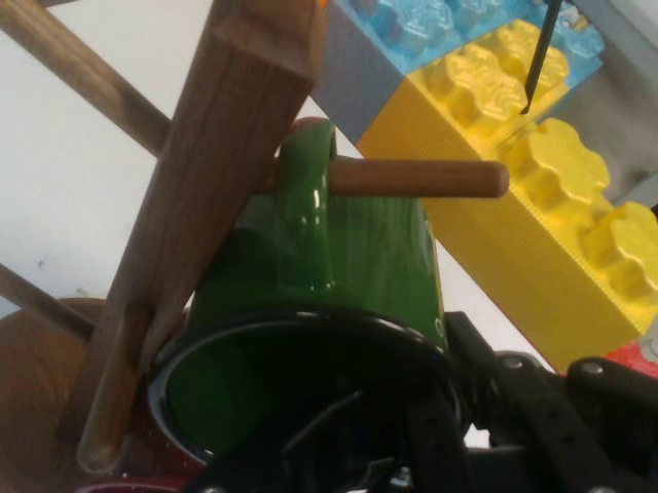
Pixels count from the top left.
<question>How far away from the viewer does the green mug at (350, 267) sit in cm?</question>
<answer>15.9</answer>
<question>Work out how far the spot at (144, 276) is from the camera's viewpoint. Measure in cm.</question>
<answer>18.4</answer>
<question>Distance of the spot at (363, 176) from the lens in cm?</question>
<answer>15.5</answer>
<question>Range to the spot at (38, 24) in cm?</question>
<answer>14.1</answer>
